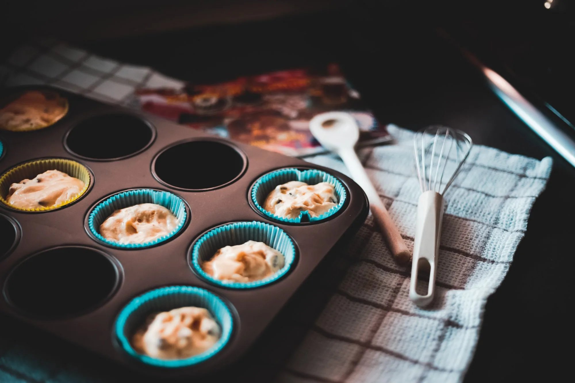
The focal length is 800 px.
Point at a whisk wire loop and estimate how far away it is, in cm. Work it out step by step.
Position in the image: (439, 156)
Opposite edges: (425, 191), (450, 128)
Size in the image = √((450 - 425)² + (191 - 128)²) = 68 px
Actual size ≈ 5.5 cm
Depth = focal length × actual size / size in the image = 800 × 5.5 / 68 = 64.7 cm
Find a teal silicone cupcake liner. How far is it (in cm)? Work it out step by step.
Position in the image: (167, 304)
Opposite edges: (114, 326), (231, 315)
Size in the image = √((231 - 114)² + (326 - 315)²) = 118 px
Actual size ≈ 7.1 cm
Depth = focal length × actual size / size in the image = 800 × 7.1 / 118 = 48.1 cm
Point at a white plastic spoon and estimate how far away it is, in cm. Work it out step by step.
Position in the image: (343, 146)
Opposite edges: (325, 113), (406, 261)
Size in the image = √((406 - 325)² + (261 - 113)²) = 169 px
Actual size ≈ 13.5 cm
Depth = focal length × actual size / size in the image = 800 × 13.5 / 169 = 63.9 cm
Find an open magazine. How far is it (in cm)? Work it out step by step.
Position in the image: (266, 109)
Opposite edges: (136, 100), (383, 126)
Size in the image = √((383 - 136)² + (126 - 100)²) = 248 px
Actual size ≈ 22.2 cm
Depth = focal length × actual size / size in the image = 800 × 22.2 / 248 = 71.6 cm
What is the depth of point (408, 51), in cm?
78.3
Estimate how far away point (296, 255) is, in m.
0.508
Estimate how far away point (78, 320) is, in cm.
47.0
